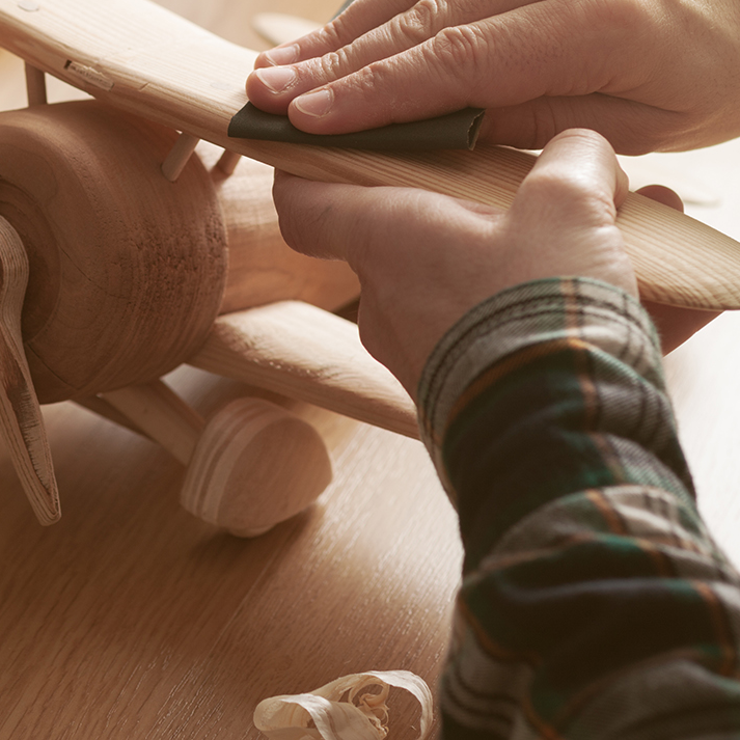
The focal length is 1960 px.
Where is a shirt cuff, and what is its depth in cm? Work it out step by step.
Location: (528, 329)
Edge pixels: (416, 386), (640, 303)
Size in pixels = sqrt((640 - 416)^2 + (386 - 303)^2) = 239 px
Physical size: about 6.5 cm
Depth = focal length * physical size / size in pixels = 1960 * 6.5 / 239 = 53.3 cm
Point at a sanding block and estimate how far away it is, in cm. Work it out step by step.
Location: (375, 136)
Edge pixels: (230, 117), (477, 128)
Size in pixels = sqrt((477 - 230)^2 + (128 - 117)^2) = 247 px
Physical size: about 7.5 cm
Depth = focal length * physical size / size in pixels = 1960 * 7.5 / 247 = 59.5 cm
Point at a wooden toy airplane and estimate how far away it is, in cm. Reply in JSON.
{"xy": [97, 189], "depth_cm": 60.7}
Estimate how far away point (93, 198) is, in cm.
60.7
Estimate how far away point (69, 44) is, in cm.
62.5
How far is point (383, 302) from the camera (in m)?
0.574
